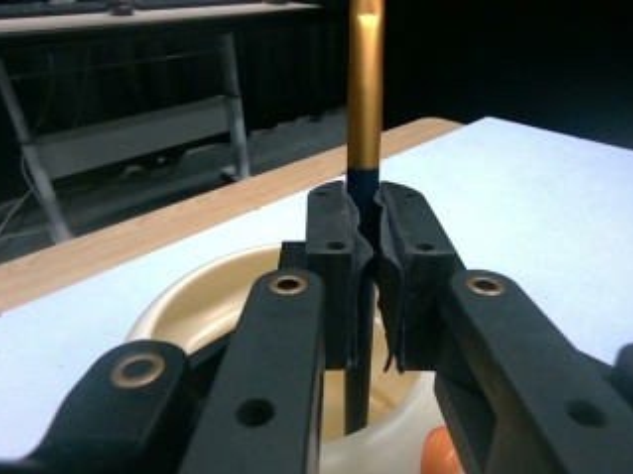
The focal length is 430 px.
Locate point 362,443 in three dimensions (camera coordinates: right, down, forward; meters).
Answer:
(0.010, 0.045, 0.093)

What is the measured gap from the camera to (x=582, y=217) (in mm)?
368

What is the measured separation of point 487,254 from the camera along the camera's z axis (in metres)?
0.321

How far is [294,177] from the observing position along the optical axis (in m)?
0.492

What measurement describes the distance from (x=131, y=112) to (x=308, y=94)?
1159 mm

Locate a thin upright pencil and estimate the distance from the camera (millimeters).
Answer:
(364, 119), 103 millimeters

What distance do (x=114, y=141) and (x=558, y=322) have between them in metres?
1.672

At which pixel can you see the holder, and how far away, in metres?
[199,298], 0.149 metres

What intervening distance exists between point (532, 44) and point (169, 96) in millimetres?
1305

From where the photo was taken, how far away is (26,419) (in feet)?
0.698

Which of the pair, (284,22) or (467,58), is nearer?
(467,58)

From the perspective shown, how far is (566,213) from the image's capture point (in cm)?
37.3

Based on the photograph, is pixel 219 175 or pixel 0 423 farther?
pixel 219 175

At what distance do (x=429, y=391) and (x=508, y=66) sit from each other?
108.0cm

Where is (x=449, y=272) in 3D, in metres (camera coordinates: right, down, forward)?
(0.025, 0.007, 0.081)

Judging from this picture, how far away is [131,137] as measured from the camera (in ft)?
5.419

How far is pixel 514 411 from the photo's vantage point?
0.175 ft

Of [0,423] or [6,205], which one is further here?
[6,205]

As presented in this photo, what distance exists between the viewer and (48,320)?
274 mm
